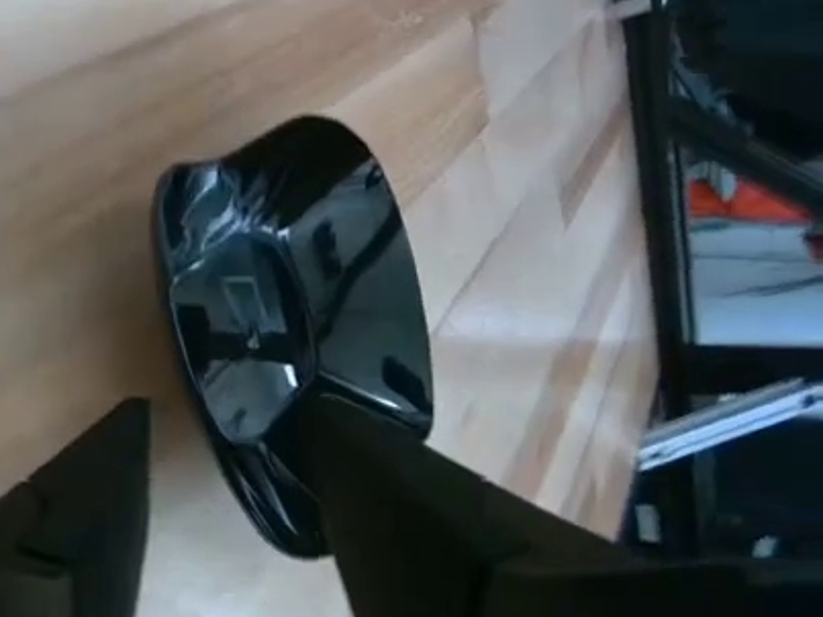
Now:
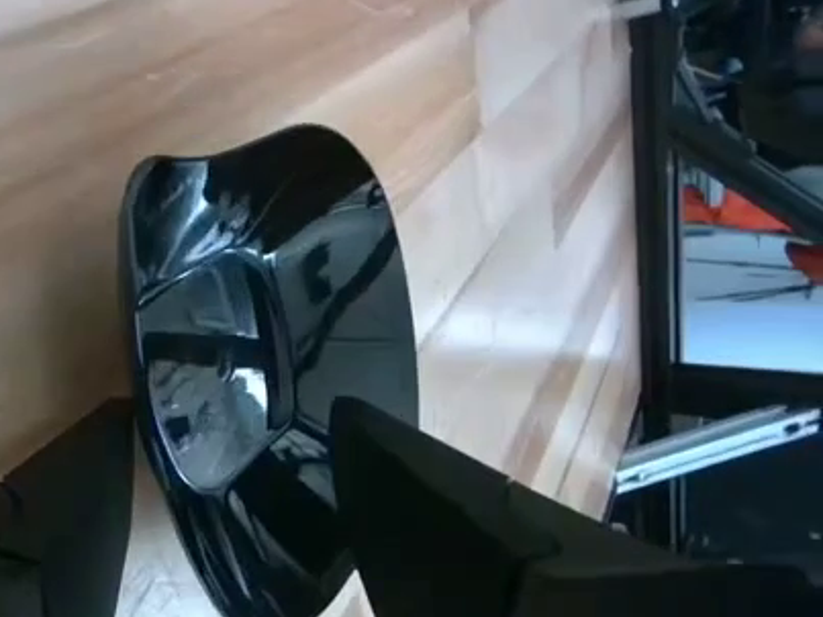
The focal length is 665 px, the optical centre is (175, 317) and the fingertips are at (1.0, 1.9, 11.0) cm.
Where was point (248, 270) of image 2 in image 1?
[265, 249]
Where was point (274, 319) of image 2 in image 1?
[293, 287]
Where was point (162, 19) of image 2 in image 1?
[212, 42]
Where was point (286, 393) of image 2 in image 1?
[310, 353]
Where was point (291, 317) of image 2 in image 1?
[307, 288]
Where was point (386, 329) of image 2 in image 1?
[396, 302]
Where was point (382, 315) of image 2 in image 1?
[391, 289]
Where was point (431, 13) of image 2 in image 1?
[438, 20]
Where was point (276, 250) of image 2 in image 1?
[289, 227]
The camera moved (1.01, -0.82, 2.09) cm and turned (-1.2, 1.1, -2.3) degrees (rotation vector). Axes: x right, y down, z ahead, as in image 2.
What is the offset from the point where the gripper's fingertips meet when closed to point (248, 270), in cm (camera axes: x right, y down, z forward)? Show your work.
Match in image 1: (265, 249)
Lens distortion: small
Corrected for the turn = (265, 249) rotated by (1.2, -1.1, 2.3) degrees = (255, 238)
Disparity in y = 238 - 270 = -32 px
Pixels from centre = 238 - 317 = -79 px
Depth = (focal length × move down - pixels from centre × move ahead) / disparity = (665 × (-0.82) - (-79) × 2.09) / (-32) = (-545.3 - (-165.11)) / (-32) = -380.19 / (-32) = 11.9 cm
Right of the camera = (x - centre x) × depth / focal length = (248 - 175) × 11.9 / 665 = 1.3 cm
Down from the camera = (y - centre y) × depth / focal length = (270 - 317) × 11.9 / 665 = -0.8 cm
From the fingertips = (right, down, depth) - fingertips = (1.3, -0.8, 11.9) - (1.0, 1.9, 11.0) = (0.3, -2.7, 0.9) cm
Between the fingers? no
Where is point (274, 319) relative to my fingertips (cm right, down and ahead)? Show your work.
Match in image 1: (293, 287)
Lens distortion: small
Corrected for the turn = (293, 287) rotated by (1.2, -1.1, 2.3) degrees = (281, 278)
Disparity in y = 278 - 319 = -41 px
Pixels from centre = 278 - 317 = -39 px
Depth = (focal length × move down - pixels from centre × move ahead) / disparity = (665 × (-0.82) - (-39) × 2.09) / (-41) = (-545.3 - (-81.51)) / (-41) = -463.79 / (-41) = 11.3 cm
Right of the camera = (x - centre x) × depth / focal length = (274 - 175) × 11.3 / 665 = 1.7 cm
Down from the camera = (y - centre y) × depth / focal length = (319 - 317) × 11.3 / 665 = 0.0 cm
From the fingertips = (right, down, depth) - fingertips = (1.7, 0.0, 11.3) - (1.0, 1.9, 11.0) = (0.7, -1.9, 0.3) cm
Between the fingers? maybe
